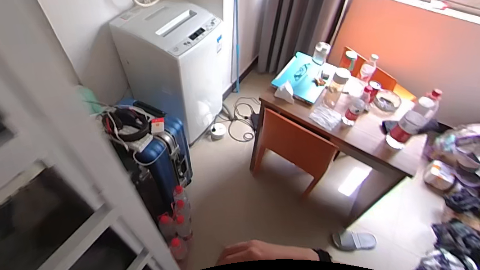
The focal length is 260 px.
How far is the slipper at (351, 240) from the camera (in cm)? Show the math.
Edge pixels: (332, 240), (376, 240)
Real span across the view ~ 29.0 cm
Span in pixels = 376 - 332 = 44 px
Distance = focal length * real span / span in pixels = 260 * 29.0 / 44 = 171.4 cm
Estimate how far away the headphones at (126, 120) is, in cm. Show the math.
Edge pixels: (102, 122), (148, 122)
Real span across the view ~ 22.8 cm
Span in pixels = 148 - 102 = 46 px
Distance = focal length * real span / span in pixels = 260 * 22.8 / 46 = 128.9 cm
